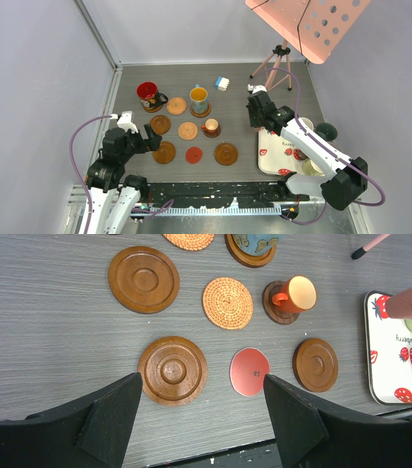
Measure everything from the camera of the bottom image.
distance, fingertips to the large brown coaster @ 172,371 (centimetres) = 18.7
